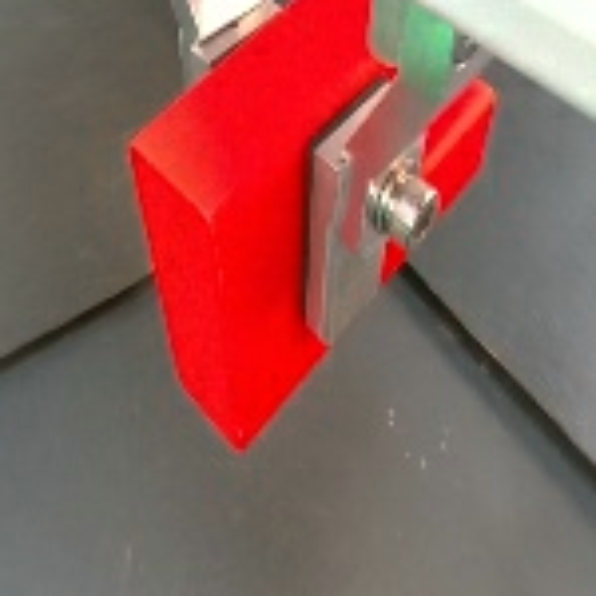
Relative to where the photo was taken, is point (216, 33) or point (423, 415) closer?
point (216, 33)

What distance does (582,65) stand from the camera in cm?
6.8

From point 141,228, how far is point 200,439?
84mm

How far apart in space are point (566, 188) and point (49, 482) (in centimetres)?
24.4

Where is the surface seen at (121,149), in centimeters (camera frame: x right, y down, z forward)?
(-8.2, -5.1, 28.7)

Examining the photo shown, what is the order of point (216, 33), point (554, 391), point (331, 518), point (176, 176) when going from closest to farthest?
1. point (176, 176)
2. point (216, 33)
3. point (331, 518)
4. point (554, 391)

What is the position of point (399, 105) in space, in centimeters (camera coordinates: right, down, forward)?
(1.8, -2.6, 11.6)

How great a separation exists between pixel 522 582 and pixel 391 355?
95mm

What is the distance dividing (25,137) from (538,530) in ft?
0.818

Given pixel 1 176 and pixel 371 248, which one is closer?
pixel 371 248

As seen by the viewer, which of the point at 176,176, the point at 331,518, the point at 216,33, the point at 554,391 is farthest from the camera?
the point at 554,391

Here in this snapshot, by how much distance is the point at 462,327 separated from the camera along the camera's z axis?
31.3 cm

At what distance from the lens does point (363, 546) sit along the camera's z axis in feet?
0.795

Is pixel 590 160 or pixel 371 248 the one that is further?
pixel 590 160

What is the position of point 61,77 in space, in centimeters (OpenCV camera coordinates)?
(-10.4, -7.2, 27.2)

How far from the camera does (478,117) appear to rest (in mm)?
170

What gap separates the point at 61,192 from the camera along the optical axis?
0.893ft

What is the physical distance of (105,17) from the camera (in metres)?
0.282

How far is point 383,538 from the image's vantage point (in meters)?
0.245

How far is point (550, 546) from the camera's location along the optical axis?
0.254 m

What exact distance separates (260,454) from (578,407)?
5.41 inches

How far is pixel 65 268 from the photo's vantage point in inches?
10.75

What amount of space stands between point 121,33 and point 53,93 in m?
0.038
